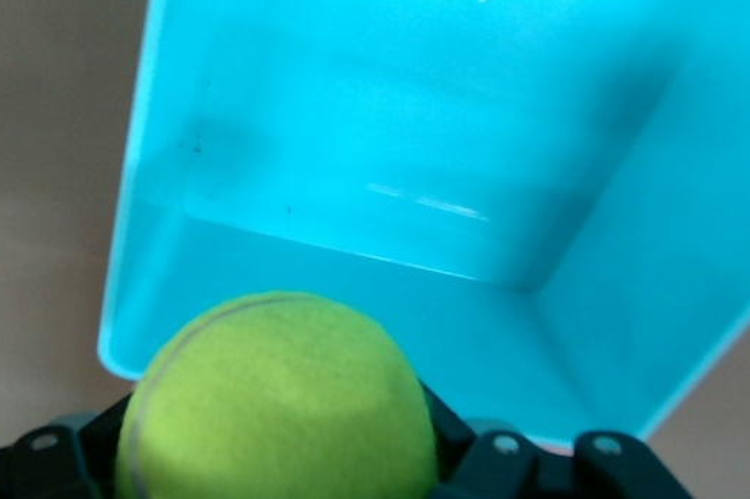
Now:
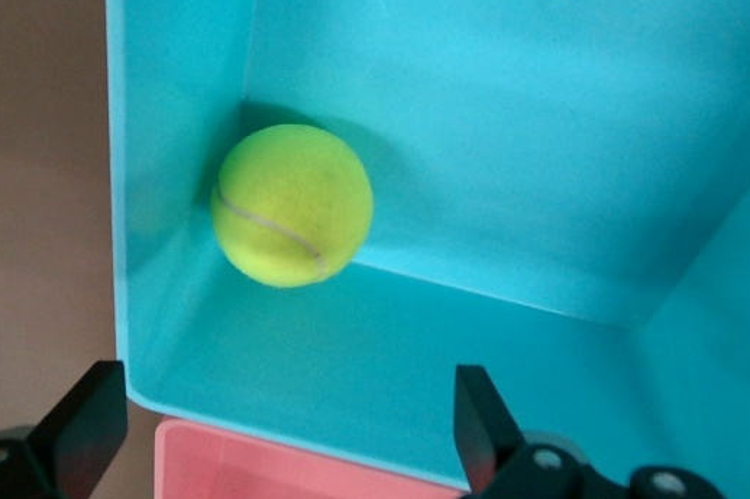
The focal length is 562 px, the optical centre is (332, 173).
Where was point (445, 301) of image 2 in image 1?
[379, 274]
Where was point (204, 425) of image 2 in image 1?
hidden
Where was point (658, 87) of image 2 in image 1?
[555, 81]
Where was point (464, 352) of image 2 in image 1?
[400, 314]
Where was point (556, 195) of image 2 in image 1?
[475, 174]
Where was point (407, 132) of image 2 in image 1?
[353, 116]
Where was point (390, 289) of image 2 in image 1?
[330, 264]
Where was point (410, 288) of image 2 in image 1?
[348, 263]
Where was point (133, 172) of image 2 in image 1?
[148, 123]
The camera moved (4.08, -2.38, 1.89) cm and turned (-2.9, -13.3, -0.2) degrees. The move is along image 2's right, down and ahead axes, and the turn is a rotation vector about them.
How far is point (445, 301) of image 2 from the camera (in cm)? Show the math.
In image 1: (379, 274)
Lens distortion: small
Corrected for the turn = (379, 274) rotated by (2.9, 13.3, 0.2) degrees = (514, 249)
Disparity in x = 514 − 445 = 69 px
Pixels from centre = 514 − 332 = 182 px
Depth = (focal length × move right − pixels from centre × move ahead) ÷ disparity = (562 × 4.08 − 182 × 1.89) ÷ 69 = (2292.96 − 343.98) ÷ 69 = 1948.98 ÷ 69 = 28.2 cm
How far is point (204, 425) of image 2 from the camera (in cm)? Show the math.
In image 1: hidden, so can't triangulate
Estimated depth ≈ 21.5 cm
